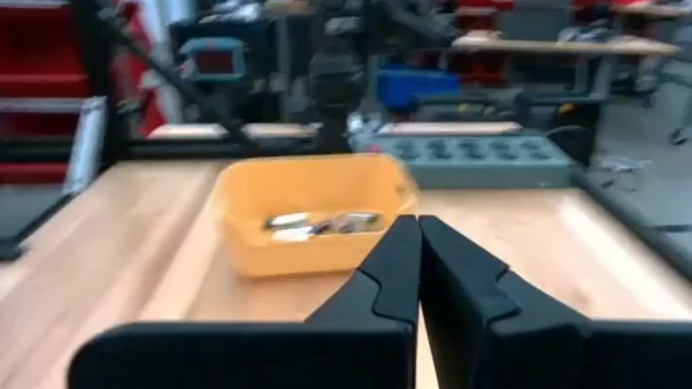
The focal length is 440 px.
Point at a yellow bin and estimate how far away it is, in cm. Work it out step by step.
Pixel: (313, 248)
Edge pixels: (221, 221), (415, 206)
Apparent size = sqrt((415 - 221)^2 + (221 - 206)^2) = 195 px
Actual size ≈ 19.9 cm
Distance = focal length * actual size / apparent size = 440 * 19.9 / 195 = 44.9 cm
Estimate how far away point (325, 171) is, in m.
0.531
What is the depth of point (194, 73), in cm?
217.6
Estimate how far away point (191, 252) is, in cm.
48.2
